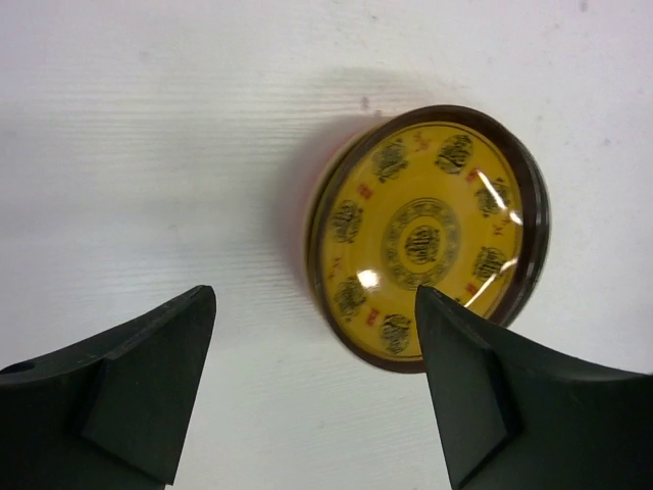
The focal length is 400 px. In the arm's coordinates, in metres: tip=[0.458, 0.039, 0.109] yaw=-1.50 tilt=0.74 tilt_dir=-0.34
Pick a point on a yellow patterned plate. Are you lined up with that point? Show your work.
Yellow patterned plate: at (436, 201)
Going straight down, the gripper lands at: (262, 243)
Gap right in the image ≈ 0.090 m
Gap up in the image ≈ 0.027 m
Image right, in the arm's axes = (cos(yaw), sin(yaw)) = (cos(-1.50), sin(-1.50)) = (0.071, -0.997)
Image up, in the arm's axes = (-sin(yaw), cos(yaw)) = (0.997, 0.071)
Move = gap right * image right + gap up * image up = 0.090 * (0.071, -0.997) + 0.027 * (0.997, 0.071) = (0.033, -0.088) m
Target = tip + move = (0.458, 0.039) + (0.033, -0.088) = (0.491, -0.049) m
Distance to move = sqrt(0.033^2 + (-0.088)^2) = 0.094 m
Lined up (within 0.02 m)? 0.094 >= 0.02, so no
